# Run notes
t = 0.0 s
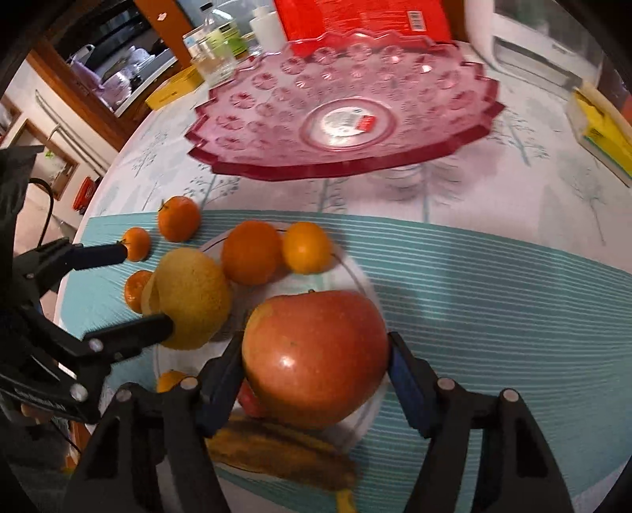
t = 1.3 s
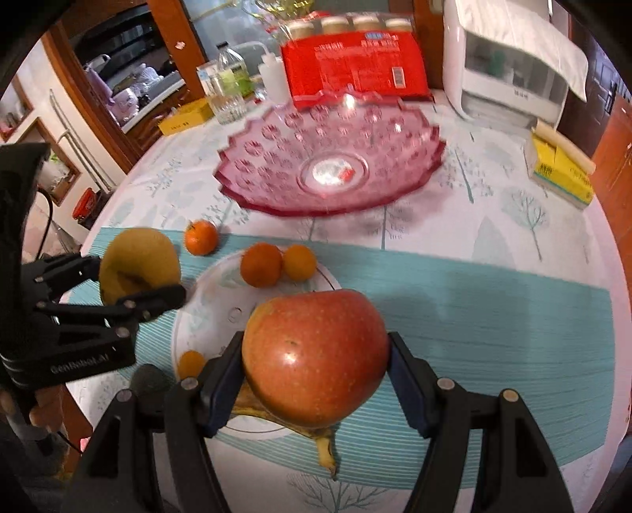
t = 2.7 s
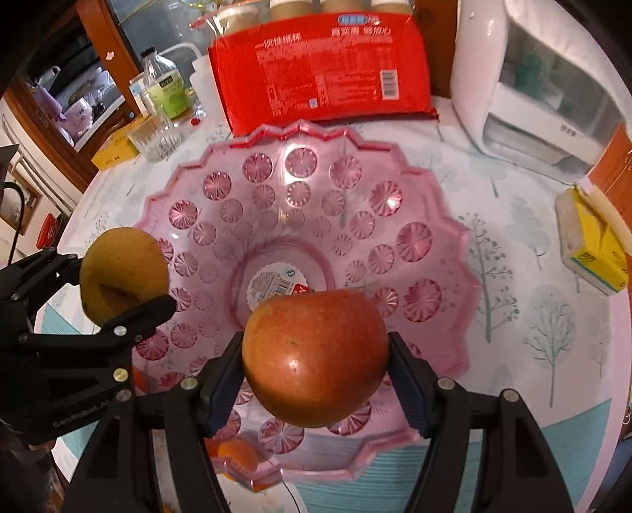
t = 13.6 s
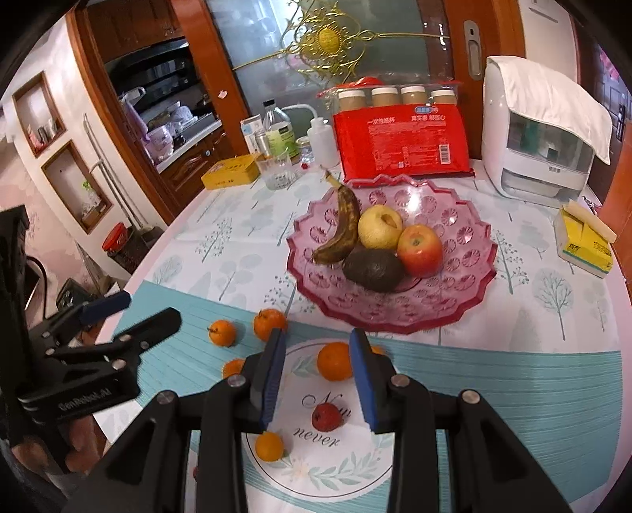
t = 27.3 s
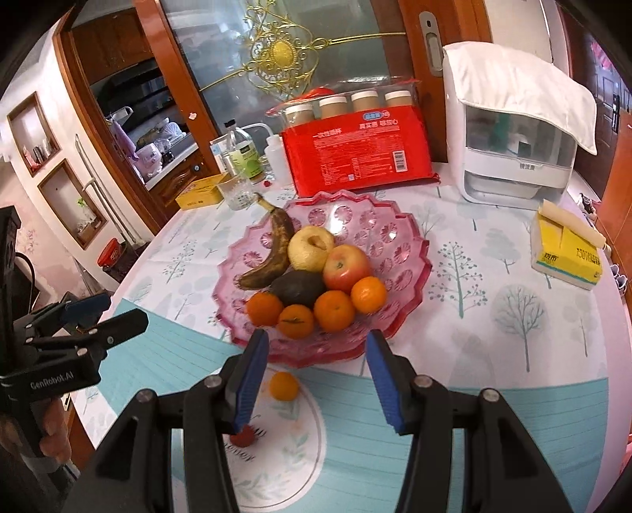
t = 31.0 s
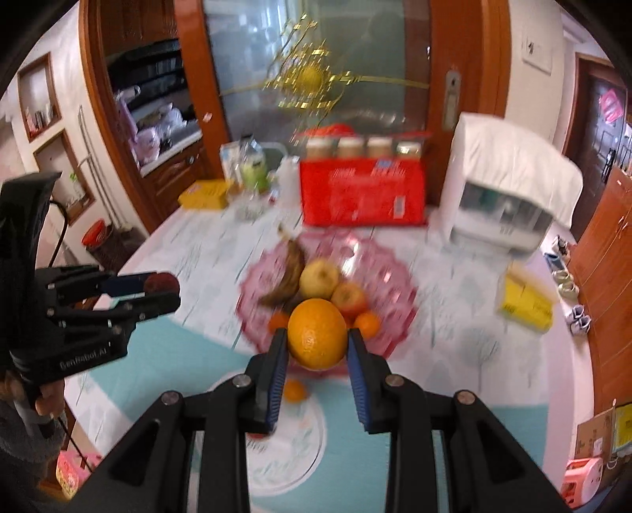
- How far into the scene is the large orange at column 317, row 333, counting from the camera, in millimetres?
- About 108 mm.
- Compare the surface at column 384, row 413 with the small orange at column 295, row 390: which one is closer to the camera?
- Closer: the surface at column 384, row 413
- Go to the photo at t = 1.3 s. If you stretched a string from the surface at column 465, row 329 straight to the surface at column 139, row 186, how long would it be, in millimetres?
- Somewhere around 661 mm.
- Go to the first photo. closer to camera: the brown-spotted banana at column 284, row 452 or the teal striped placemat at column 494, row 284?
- That would be the brown-spotted banana.
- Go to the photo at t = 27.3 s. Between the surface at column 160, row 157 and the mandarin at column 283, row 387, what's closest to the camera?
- The mandarin at column 283, row 387, by the look of it.
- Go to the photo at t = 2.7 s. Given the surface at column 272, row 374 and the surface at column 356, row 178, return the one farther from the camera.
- the surface at column 356, row 178
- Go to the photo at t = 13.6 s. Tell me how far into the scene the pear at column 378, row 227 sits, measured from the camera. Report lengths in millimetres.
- Roughly 316 mm from the viewpoint.
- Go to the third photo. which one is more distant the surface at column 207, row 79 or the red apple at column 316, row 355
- The farther one is the surface at column 207, row 79.
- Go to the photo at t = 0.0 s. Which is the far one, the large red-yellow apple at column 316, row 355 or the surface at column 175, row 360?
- That would be the surface at column 175, row 360.
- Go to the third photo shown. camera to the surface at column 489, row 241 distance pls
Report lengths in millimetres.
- Its depth is about 198 mm.
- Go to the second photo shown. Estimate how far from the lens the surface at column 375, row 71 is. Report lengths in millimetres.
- Looks like 336 mm.
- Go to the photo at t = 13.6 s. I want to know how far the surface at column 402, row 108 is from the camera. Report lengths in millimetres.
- I'd estimate 370 mm.
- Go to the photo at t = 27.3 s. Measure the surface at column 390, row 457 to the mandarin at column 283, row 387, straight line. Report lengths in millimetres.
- The distance is about 140 mm.
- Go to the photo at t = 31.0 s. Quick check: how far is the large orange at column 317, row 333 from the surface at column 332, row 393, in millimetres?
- roughly 265 mm
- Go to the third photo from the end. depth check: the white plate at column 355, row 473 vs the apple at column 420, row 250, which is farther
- That would be the apple.
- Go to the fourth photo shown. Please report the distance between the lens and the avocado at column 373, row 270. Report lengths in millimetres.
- That's 286 mm.
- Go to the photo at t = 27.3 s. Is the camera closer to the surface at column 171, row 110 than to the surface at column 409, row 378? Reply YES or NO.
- NO.
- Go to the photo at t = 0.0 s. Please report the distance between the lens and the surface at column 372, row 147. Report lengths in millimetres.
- That's 189 mm.
